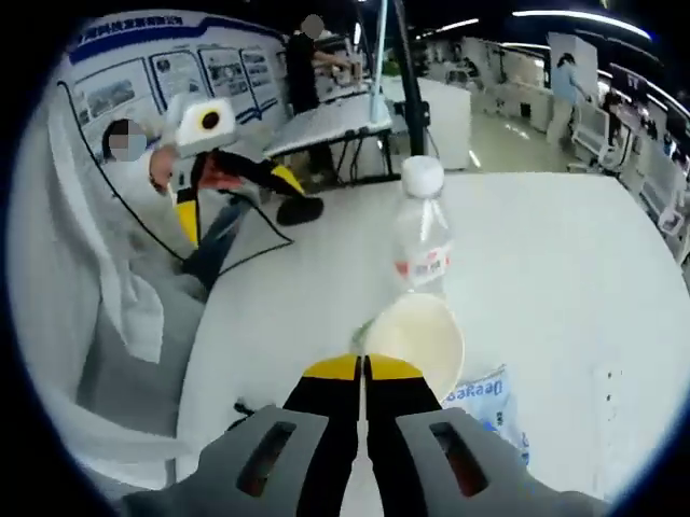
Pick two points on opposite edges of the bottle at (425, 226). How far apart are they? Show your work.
True size ≈ 4.7 cm
Opposite edges: (394, 226), (449, 226)
Size in the image = 449 - 394 = 55 px
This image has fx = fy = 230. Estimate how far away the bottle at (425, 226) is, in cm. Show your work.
Distance from the camera = focal length * true size / size in the image = 230 * 4.7 / 55 = 19.7 cm
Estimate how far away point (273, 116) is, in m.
3.01
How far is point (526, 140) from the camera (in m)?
2.26
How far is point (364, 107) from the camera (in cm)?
44.3
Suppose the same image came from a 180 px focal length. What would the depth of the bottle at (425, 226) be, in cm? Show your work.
Distance from the camera = focal length * true size / size in the image = 180 * 4.7 / 55 = 15.4 cm
